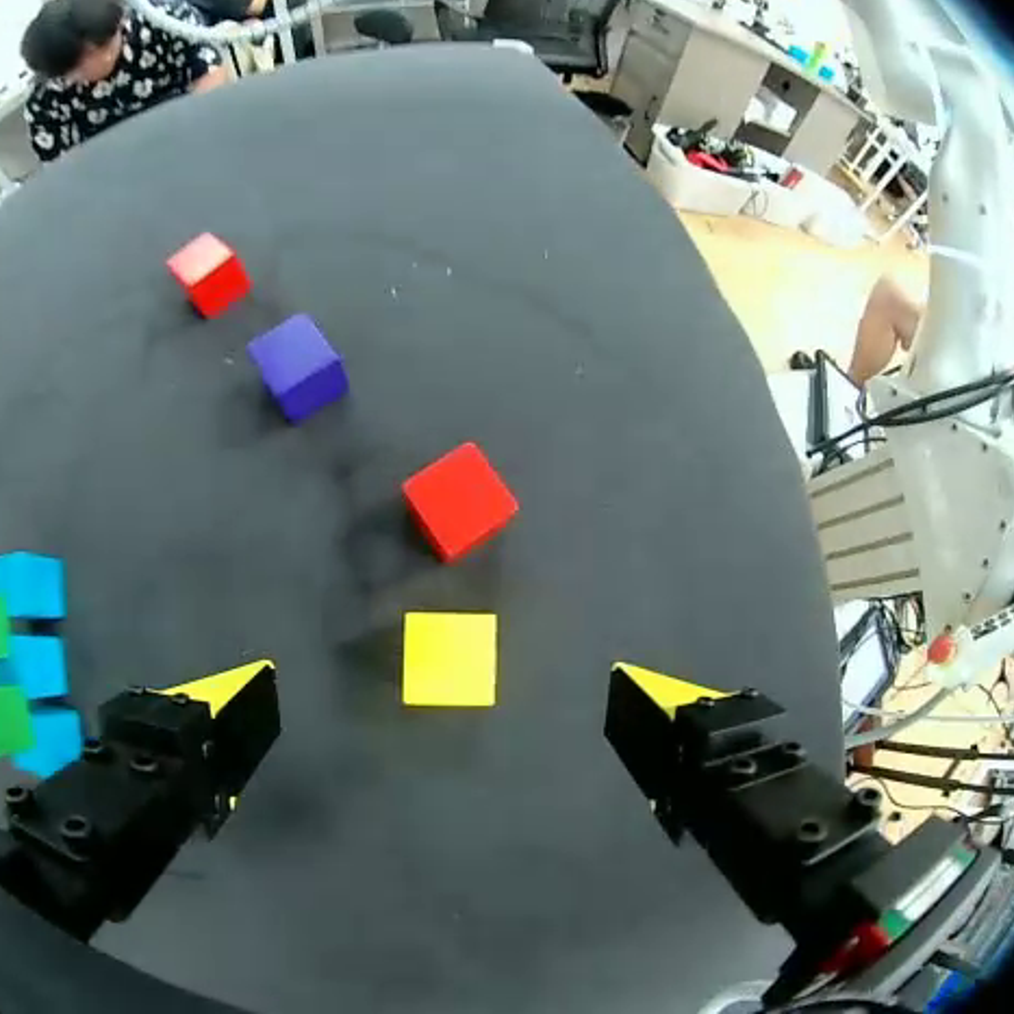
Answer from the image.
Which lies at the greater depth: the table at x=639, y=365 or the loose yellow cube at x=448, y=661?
the table
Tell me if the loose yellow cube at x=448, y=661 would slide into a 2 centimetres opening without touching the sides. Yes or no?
no
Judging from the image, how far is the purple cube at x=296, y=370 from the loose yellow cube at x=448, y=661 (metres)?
~0.120 metres
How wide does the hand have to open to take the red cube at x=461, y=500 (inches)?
~1.3 inches
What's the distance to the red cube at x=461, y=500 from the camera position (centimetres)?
~15.4 centimetres
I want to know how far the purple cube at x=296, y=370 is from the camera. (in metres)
~0.166 metres
